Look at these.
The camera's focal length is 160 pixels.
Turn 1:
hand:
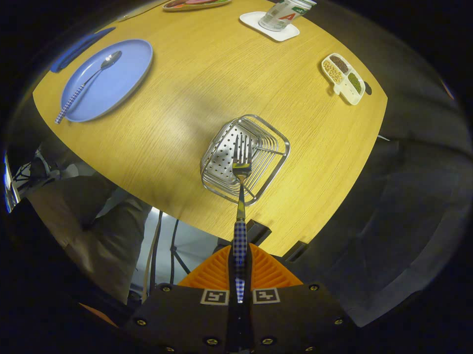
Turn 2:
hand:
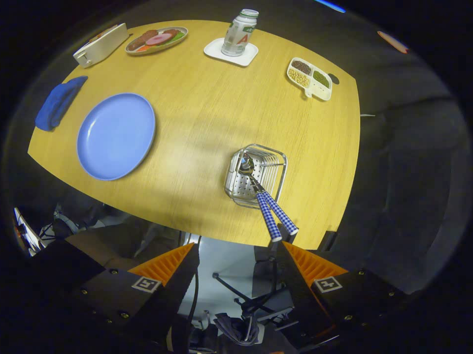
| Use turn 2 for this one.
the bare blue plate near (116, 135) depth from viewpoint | 26 cm. |
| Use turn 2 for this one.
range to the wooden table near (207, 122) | 31 cm. |
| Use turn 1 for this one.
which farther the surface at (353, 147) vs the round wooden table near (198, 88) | The surface at (353, 147). |
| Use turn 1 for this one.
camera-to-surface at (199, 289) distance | 6 cm. |
